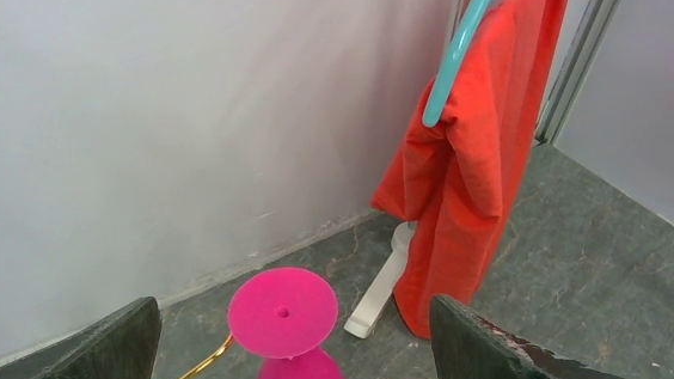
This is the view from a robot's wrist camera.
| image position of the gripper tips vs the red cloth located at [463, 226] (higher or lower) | lower |
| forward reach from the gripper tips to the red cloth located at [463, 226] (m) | 0.196 |
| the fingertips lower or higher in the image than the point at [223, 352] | higher |
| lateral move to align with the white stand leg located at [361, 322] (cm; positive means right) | 8.2 |
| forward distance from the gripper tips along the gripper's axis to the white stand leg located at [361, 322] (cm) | 21.5 |
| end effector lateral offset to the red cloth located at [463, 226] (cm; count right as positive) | 15.1 |
